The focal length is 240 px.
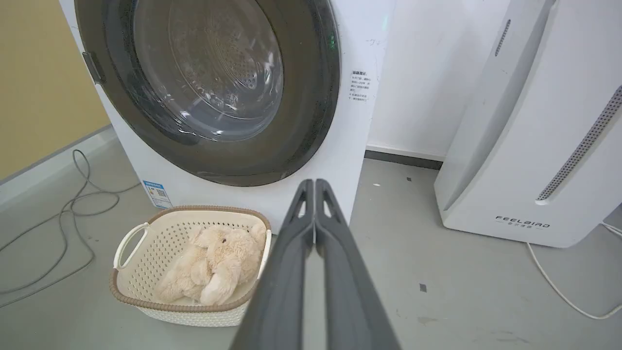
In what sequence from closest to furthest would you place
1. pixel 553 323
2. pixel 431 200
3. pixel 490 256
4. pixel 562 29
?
1. pixel 562 29
2. pixel 553 323
3. pixel 490 256
4. pixel 431 200

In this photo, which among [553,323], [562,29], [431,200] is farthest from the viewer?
[431,200]

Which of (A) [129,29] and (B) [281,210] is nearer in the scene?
(A) [129,29]

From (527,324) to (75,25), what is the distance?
3.811ft

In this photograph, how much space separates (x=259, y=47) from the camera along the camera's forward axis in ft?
1.402

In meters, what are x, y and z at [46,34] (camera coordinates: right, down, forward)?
(-0.948, -0.497, 0.799)

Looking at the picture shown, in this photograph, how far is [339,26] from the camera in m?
0.340

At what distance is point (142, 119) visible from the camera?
50.6 cm

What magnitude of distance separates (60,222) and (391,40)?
1.215m

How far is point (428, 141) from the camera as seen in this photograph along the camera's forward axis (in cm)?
92.8

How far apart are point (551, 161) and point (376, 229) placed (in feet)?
1.498

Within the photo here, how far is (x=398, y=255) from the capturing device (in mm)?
681

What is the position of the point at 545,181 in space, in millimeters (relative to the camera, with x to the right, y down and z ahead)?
(569, 22, 556)

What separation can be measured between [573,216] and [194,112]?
98.8 centimetres

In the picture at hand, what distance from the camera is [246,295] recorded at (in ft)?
1.420

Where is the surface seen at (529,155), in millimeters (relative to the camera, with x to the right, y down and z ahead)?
(500, -38, 528)

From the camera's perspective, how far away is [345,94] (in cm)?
39.5

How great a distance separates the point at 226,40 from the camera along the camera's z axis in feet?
1.441

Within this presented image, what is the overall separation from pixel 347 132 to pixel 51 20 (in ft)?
3.827

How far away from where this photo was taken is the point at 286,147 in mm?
451

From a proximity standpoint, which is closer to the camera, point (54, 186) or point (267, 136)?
point (267, 136)

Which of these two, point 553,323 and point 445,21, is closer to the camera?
point 553,323

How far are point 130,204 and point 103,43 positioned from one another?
0.568 metres
